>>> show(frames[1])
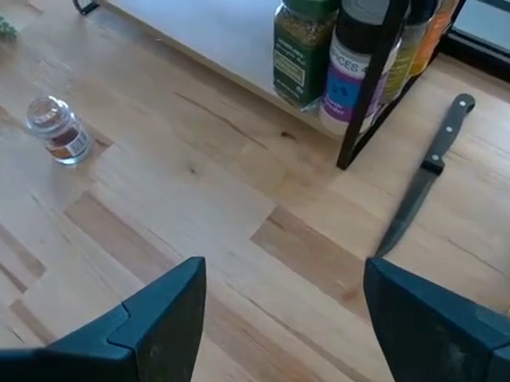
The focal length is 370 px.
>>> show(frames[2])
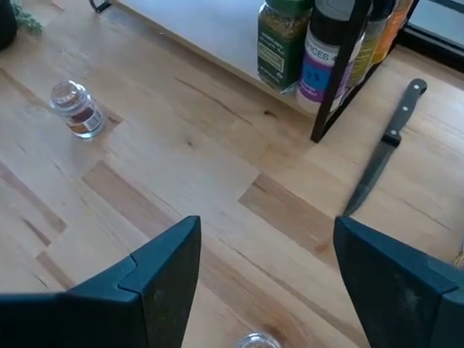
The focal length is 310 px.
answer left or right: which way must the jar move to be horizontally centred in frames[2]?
Right

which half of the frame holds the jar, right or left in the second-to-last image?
Left

